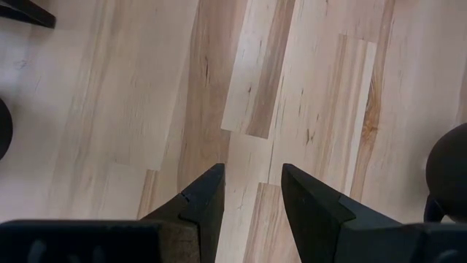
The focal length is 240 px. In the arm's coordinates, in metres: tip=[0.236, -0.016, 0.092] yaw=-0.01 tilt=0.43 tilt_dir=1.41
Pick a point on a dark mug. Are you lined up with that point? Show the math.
Dark mug: pixel (446, 164)
Spot straight below the gripper: (238, 163)
Gap right in the picture: about 0.168 m
Gap up in the picture: about 0.000 m
Picture right, in the arm's axes = (cos(yaw), sin(yaw)) = (cos(-0.01), sin(-0.01)) = (1.000, -0.010)
Picture up, in the arm's axes = (-sin(yaw), cos(yaw)) = (0.010, 1.000)
Move = gap right * picture right + gap up * picture up = 0.168 * (1.000, -0.010) + 0.000 * (0.010, 1.000) = (0.168, -0.002) m
New position = tip + move = (0.236, -0.016) + (0.168, -0.002) = (0.404, -0.018) m
Length of the move = sqrt(0.168^2 + (-0.002)^2) = 0.168 m
Lined up (within 0.02 m)? 0.168 >= 0.02, so no
